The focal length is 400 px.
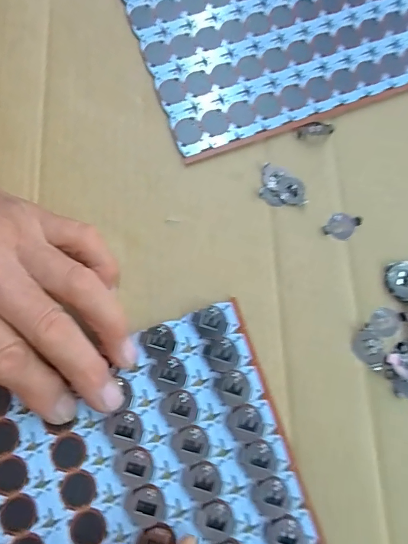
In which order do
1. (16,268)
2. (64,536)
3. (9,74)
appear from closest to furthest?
(16,268) < (64,536) < (9,74)

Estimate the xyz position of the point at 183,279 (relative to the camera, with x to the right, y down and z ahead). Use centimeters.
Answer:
(-1.2, 0.3, 23.2)

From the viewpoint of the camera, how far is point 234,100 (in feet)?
0.801

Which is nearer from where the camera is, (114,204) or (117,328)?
(117,328)

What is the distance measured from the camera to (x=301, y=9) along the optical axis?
0.839 feet

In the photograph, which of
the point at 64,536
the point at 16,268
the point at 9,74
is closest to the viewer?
the point at 16,268

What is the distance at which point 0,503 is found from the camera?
0.214 metres

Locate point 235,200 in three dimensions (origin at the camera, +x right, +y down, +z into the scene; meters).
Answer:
(0.019, -0.044, 0.240)

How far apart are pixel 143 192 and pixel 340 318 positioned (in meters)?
0.136

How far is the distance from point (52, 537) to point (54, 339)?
0.331ft

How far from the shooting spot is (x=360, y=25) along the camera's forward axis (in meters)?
0.257

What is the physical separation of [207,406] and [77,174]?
154mm

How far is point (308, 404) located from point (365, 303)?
0.065 meters

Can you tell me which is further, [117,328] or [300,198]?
[300,198]

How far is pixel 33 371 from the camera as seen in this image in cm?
19.5

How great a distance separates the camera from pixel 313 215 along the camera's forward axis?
0.786ft

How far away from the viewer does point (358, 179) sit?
0.806ft

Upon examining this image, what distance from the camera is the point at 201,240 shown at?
9.32 inches

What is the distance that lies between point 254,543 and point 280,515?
0.060 feet

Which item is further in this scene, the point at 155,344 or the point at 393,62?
the point at 393,62

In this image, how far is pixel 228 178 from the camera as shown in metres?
0.241

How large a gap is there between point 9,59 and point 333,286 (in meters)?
0.250

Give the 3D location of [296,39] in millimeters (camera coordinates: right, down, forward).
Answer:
(63, -157, 253)
